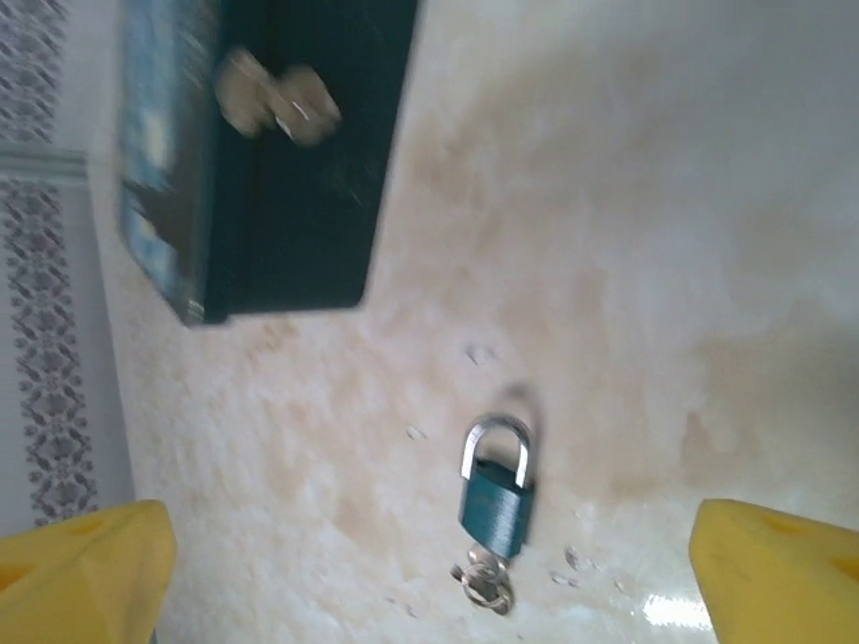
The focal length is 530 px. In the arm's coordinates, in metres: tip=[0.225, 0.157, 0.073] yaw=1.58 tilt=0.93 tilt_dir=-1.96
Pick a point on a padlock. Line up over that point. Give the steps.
Padlock: at (497, 493)
Going straight down, the gripper lands at: (646, 436)
Error right in the picture ≈ -0.043 m
Error up in the picture ≈ -0.028 m
Picture right, in the arm's axes = (cos(yaw), sin(yaw)) = (cos(1.58), sin(1.58)) = (-0.009, 1.000)
Picture up, in the arm's axes = (-sin(yaw), cos(yaw)) = (-1.000, -0.009)
Move = error right × picture right + error up × picture up = -0.043 × (-0.009, 1.000) + (-0.028) × (-1.000, -0.009) = (0.028, -0.043) m
Target = tip + move = (0.225, 0.157) + (0.028, -0.043) = (0.253, 0.114) m
Length of the move = √(0.028² + (-0.043)²) = 0.051 m
Lined up to begin with (within 0.02 m)? 0.051 ≥ 0.02, so no
